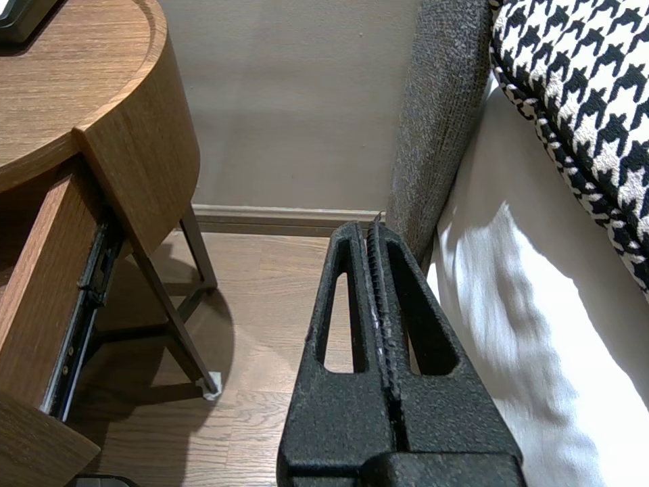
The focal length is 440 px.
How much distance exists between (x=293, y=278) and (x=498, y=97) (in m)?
0.660

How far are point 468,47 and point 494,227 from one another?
13.4 cm

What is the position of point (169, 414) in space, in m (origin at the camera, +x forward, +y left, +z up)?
(0.743, 0.269, -0.297)

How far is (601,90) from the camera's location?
8.40 inches

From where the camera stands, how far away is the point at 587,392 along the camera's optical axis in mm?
236

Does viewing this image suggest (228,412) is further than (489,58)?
Yes

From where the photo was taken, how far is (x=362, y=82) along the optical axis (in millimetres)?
639

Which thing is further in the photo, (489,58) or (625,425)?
(489,58)

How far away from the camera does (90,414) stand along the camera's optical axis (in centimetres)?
74.1

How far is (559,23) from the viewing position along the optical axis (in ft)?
0.784

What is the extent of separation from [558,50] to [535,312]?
0.510ft

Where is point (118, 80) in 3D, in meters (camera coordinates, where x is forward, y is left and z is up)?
(0.360, 0.173, 0.136)

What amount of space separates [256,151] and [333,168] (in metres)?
0.138

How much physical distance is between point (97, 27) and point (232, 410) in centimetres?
60.3

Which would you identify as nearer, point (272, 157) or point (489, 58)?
point (489, 58)

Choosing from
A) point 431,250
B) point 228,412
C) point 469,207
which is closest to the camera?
point 469,207

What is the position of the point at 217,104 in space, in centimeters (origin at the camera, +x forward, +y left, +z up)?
(69.6, 17.3, 22.4)

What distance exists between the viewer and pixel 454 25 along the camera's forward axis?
318mm

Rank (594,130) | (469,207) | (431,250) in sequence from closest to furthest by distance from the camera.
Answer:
(594,130), (469,207), (431,250)

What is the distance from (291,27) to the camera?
58.6cm

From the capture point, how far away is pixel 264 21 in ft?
1.913

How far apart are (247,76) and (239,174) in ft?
0.678

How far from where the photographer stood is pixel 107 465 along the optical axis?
0.690m
